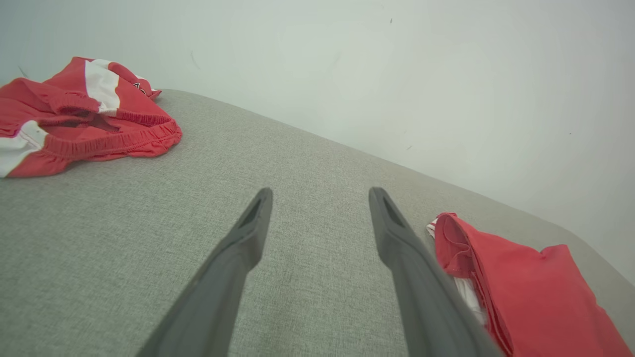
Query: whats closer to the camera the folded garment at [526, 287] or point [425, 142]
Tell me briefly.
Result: The folded garment at [526, 287] is closer.
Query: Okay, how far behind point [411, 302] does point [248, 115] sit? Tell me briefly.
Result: 37.4 cm farther.
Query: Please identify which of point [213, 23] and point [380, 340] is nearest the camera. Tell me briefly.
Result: Point [380, 340] is closer to the camera.
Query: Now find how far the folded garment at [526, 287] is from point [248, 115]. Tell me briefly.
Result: My estimate is 46.2 cm.
